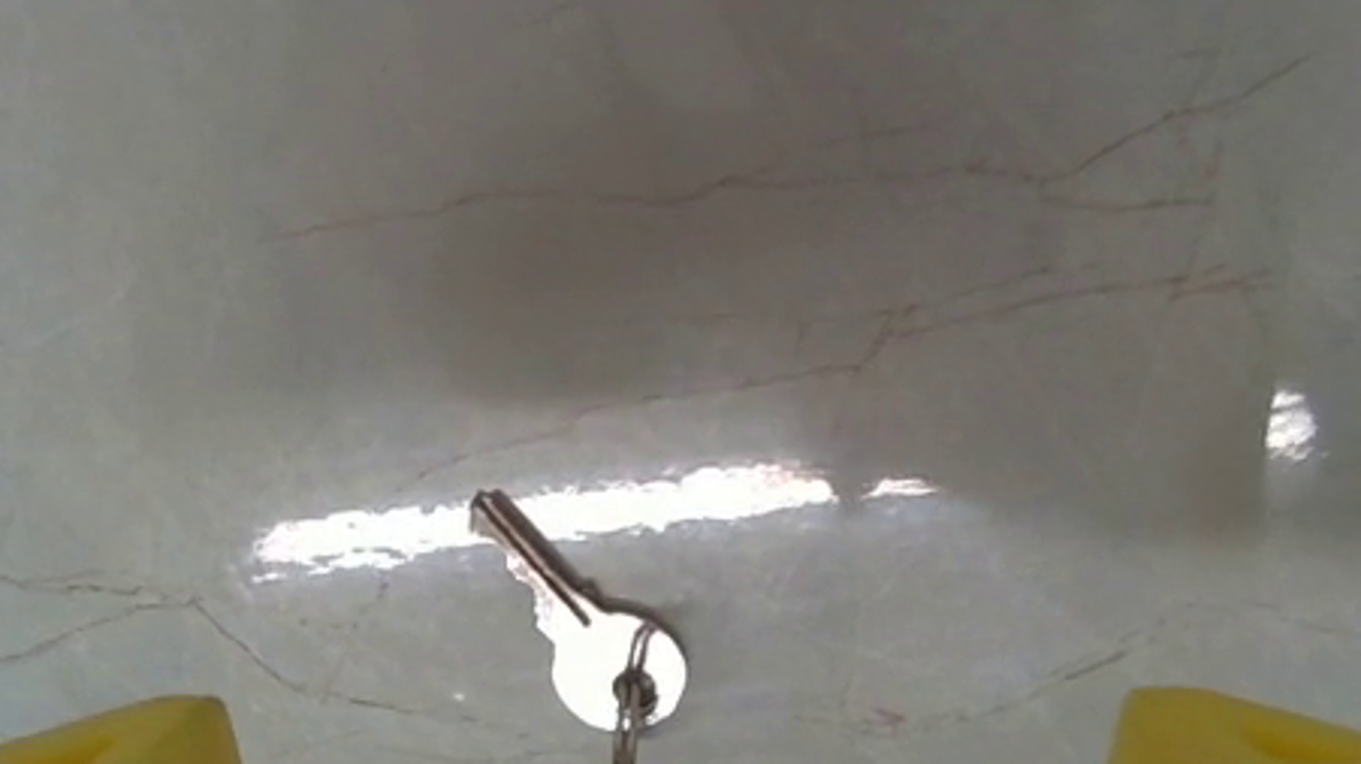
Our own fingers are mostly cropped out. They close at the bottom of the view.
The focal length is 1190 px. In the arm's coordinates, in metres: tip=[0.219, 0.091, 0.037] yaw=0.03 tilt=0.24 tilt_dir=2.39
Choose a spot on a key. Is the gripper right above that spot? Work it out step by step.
Key: pixel (571, 620)
Going straight down, the gripper lands at: (719, 570)
Error right in the picture ≈ -0.015 m
Error up in the picture ≈ -0.008 m
Picture right, in the arm's axes = (cos(yaw), sin(yaw)) = (cos(0.03), sin(0.03)) = (1.000, 0.030)
Picture up, in the arm's axes = (-sin(yaw), cos(yaw)) = (-0.030, 1.000)
Move = error right × picture right + error up × picture up = -0.015 × (1.000, 0.030) + (-0.008) × (-0.030, 1.000) = (-0.015, -0.008) m
Target = tip + move = (0.219, 0.091) + (-0.015, -0.008) = (0.204, 0.083) m
Distance to move = √((-0.015)² + (-0.008)²) = 0.017 m
Lined up (within 0.02 m)? 0.017 < 0.02, so yes
